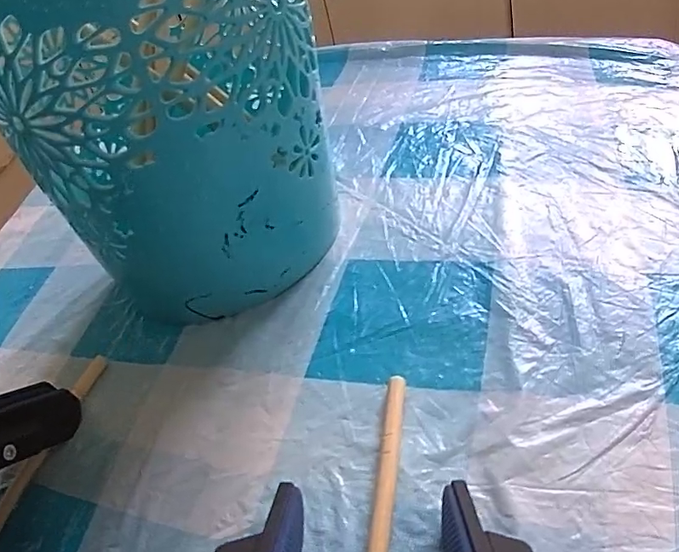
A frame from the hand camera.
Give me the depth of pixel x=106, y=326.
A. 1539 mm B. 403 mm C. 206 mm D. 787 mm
C
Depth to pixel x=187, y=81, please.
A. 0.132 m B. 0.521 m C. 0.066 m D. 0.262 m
A
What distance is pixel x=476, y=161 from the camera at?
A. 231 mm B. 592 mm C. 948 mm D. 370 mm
A
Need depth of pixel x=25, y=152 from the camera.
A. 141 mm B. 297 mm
A
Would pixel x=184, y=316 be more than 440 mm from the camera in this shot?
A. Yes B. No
B
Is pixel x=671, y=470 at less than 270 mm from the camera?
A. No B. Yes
B
